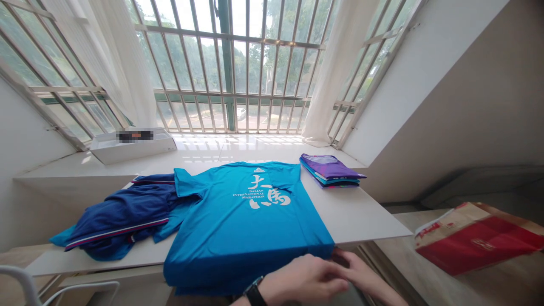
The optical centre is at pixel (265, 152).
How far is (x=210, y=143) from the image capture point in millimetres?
1341

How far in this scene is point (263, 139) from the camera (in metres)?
1.21

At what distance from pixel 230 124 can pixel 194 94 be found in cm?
40.6

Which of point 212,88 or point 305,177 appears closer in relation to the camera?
point 305,177

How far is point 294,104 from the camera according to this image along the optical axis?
45.33 inches

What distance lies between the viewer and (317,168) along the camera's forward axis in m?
0.55

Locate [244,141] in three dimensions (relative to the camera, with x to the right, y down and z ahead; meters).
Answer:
(-0.209, -0.144, 1.318)

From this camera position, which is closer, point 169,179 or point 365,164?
point 169,179

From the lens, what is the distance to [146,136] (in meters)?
1.20

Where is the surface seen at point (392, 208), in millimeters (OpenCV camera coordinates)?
(1206, 697, 1233)

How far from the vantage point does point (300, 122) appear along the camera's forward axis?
1253 mm

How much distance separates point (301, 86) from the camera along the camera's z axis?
3.510 feet

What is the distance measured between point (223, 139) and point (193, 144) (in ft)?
1.05

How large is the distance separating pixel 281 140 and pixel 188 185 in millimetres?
896

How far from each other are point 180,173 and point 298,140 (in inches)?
38.47

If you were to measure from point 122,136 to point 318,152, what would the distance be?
1.40 meters

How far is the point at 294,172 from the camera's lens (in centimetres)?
60.8

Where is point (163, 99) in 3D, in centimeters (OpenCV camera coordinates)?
(-75.2, -51.8, 97.4)

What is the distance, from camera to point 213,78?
1.02 metres

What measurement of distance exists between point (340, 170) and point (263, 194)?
328 millimetres

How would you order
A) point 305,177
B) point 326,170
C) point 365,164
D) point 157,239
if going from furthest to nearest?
point 365,164
point 305,177
point 326,170
point 157,239

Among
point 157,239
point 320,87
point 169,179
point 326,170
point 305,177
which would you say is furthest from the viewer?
point 320,87

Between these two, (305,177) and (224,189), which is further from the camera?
(305,177)
